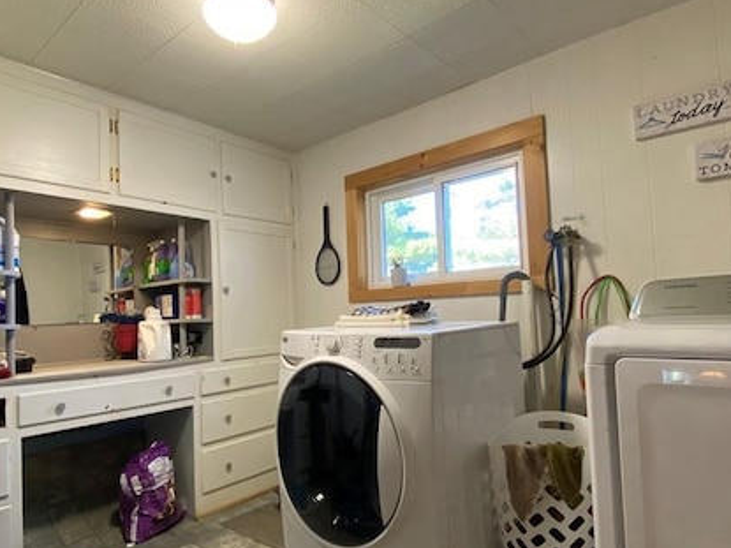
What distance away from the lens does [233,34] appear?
1589mm

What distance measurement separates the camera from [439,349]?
133cm

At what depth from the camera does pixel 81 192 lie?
6.78 ft

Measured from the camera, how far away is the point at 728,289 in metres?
1.13

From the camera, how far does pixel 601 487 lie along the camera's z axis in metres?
0.92

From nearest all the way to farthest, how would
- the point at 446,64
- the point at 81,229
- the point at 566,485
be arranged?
the point at 566,485
the point at 446,64
the point at 81,229

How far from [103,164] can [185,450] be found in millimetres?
1538

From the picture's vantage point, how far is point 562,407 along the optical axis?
196cm

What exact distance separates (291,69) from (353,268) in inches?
45.4

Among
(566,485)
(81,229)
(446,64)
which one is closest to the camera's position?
(566,485)

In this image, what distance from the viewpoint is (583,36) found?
2.02 metres

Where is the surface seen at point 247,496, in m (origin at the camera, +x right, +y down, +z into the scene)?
(-0.70, 1.30, 2.59)

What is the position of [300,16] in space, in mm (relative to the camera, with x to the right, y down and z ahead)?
(-255, -965, 1751)

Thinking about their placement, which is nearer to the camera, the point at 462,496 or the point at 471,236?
the point at 462,496

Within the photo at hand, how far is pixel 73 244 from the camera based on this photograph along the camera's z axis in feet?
8.36

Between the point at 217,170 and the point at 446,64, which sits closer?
the point at 446,64

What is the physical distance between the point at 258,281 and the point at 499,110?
1.65 metres

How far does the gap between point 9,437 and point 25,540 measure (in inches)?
28.9

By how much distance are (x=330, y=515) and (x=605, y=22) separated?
213 centimetres

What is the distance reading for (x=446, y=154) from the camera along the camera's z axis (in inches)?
95.5

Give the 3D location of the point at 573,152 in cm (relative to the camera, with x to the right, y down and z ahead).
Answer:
(88, -52, 206)

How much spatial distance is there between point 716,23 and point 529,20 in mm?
633

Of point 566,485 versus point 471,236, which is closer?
point 566,485
